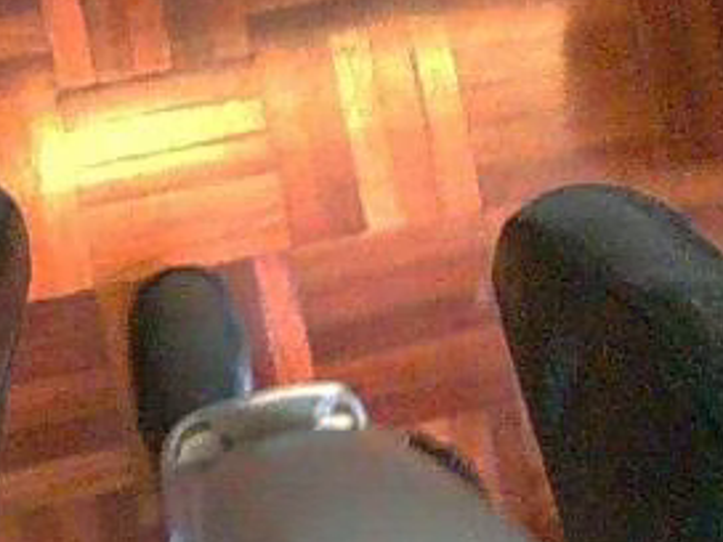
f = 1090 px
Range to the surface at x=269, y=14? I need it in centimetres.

around 65.6 cm

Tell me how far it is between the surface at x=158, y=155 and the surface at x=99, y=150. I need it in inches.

around 1.4 in

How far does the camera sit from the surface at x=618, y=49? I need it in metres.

around 0.701 m

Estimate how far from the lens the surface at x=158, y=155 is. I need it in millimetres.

around 646 mm

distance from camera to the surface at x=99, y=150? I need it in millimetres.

around 638 mm

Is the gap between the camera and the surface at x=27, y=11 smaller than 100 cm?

yes

